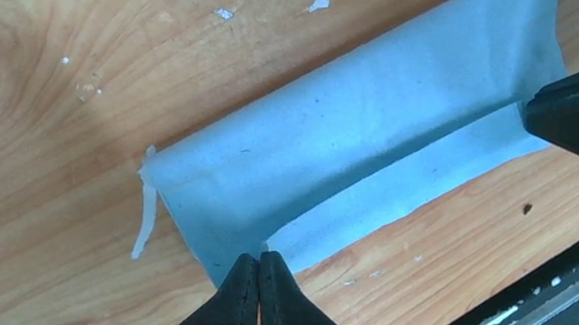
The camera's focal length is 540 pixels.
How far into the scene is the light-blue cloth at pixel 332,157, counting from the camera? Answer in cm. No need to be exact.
16 centimetres
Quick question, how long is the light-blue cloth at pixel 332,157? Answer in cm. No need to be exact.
13 centimetres
